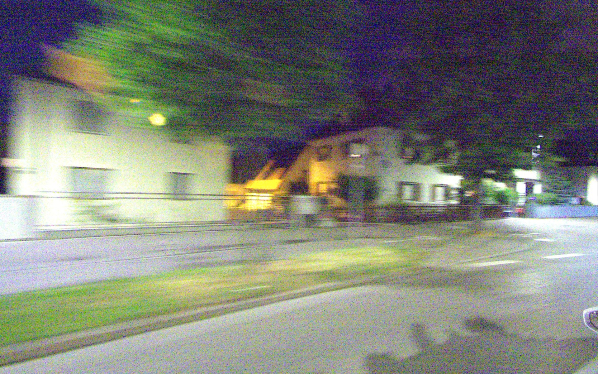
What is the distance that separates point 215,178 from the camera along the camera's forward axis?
17070 millimetres

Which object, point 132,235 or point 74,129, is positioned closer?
point 132,235

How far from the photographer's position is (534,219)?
20620mm

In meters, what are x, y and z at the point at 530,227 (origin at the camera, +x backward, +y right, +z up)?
(-15.42, 11.52, -1.83)

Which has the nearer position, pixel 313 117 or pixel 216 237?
pixel 313 117

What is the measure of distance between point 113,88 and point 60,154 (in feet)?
39.9

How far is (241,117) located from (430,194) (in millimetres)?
22029

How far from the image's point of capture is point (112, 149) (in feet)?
46.7

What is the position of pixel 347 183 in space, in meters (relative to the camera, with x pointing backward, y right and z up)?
(-18.62, 2.83, 0.35)

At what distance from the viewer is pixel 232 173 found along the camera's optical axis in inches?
2169

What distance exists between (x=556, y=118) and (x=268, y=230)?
10686 millimetres

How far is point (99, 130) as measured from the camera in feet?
46.2

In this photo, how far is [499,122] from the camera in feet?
37.8

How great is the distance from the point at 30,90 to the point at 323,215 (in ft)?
42.6

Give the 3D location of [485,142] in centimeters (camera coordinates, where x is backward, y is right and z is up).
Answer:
(-1125, 676, 165)

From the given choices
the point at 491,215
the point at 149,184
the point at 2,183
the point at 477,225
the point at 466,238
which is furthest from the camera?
the point at 2,183

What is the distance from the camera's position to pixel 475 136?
478 inches

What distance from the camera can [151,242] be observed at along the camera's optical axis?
7.76 m

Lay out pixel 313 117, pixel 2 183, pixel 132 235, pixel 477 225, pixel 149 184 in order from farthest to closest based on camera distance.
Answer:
pixel 2 183
pixel 149 184
pixel 477 225
pixel 132 235
pixel 313 117

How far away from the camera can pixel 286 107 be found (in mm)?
4657

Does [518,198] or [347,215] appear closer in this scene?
[347,215]

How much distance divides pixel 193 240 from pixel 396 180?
54.9 ft

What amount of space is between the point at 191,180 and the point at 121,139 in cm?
373
